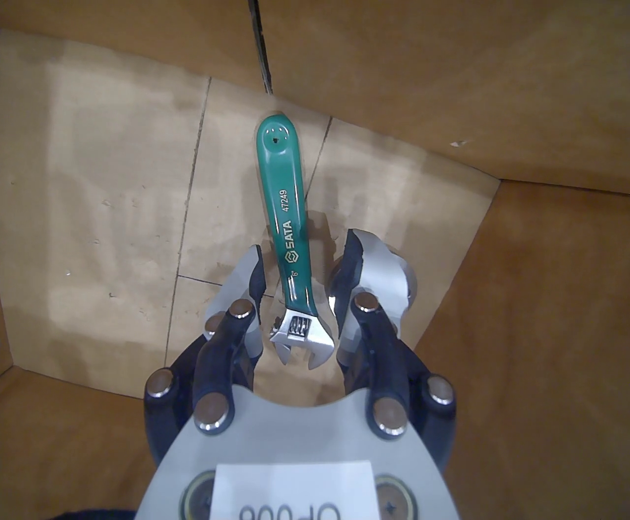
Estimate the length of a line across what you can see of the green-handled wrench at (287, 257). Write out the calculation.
Real size ~ 13.5 cm
Endpoints: (263, 120), (303, 347)
Apparent size = sqrt((303 - 263)**2 + (347 - 120)**2) = 230 px
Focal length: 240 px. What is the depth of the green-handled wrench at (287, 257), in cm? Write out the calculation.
Depth = focal length * real size / apparent size = 240 * 13.5 / 230 = 14.1 cm
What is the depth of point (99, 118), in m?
0.112
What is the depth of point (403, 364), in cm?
7.1
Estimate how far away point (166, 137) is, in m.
0.117
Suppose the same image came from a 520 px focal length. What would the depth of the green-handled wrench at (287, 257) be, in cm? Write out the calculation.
Depth = focal length * real size / apparent size = 520 * 13.5 / 230 = 30.5 cm
